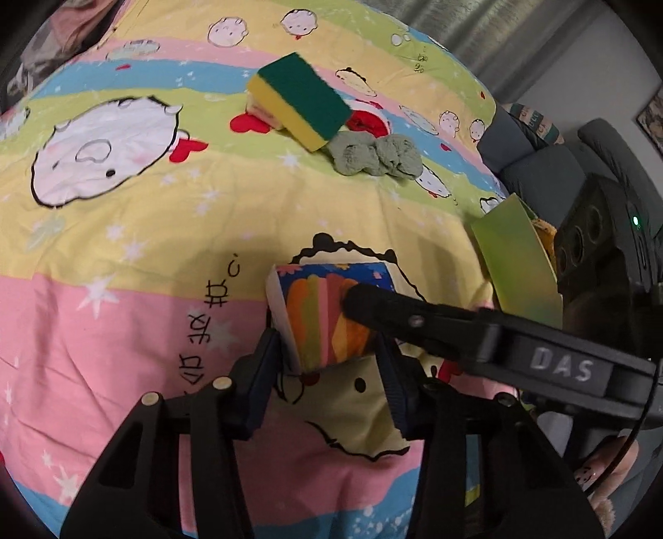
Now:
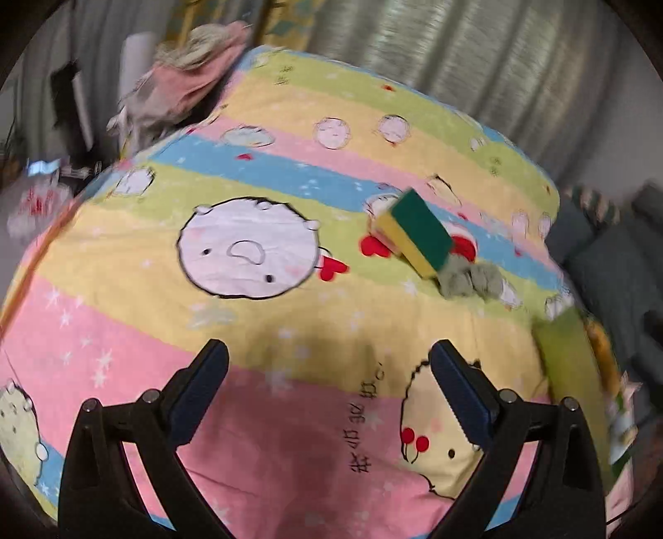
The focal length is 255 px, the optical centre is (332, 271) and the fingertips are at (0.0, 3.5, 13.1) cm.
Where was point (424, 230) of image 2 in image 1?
[308, 93]
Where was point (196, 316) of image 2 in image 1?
[33, 236]
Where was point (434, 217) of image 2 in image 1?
[325, 83]
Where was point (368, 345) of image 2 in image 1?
[219, 232]
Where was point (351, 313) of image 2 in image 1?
[201, 194]
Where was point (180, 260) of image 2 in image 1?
[31, 183]
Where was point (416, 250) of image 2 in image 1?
[297, 116]
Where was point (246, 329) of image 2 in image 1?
[71, 234]
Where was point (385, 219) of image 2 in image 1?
[255, 85]
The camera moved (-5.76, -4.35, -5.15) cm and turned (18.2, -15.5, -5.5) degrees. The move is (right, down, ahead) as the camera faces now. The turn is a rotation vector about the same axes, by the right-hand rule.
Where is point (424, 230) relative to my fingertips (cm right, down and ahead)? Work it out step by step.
Same point in image 1: (308, 93)
Lens distortion: too large to triangulate
Estimated depth ≈ 27.1 cm
Right of the camera ≈ 10.4 cm
Down from the camera ≈ -4.6 cm
From the fingertips = (right, down, depth) - fingertips = (10.4, -4.6, 27.1) - (0.0, 3.5, 13.1) = (10.4, -8.1, 14.0) cm
Is that point where the fingertips would close? no
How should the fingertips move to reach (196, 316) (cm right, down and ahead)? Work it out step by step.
Same point in image 1: (33, 236)
Lens distortion: too large to triangulate
Estimated depth ≈ 17.7 cm
Right of the camera ≈ -10.7 cm
Down from the camera ≈ 3.5 cm
From the fingertips = (right, down, depth) - fingertips = (-10.7, 3.5, 17.7) - (0.0, 3.5, 13.1) = (-10.7, 0.0, 4.6) cm
Is that point where the fingertips would close? no
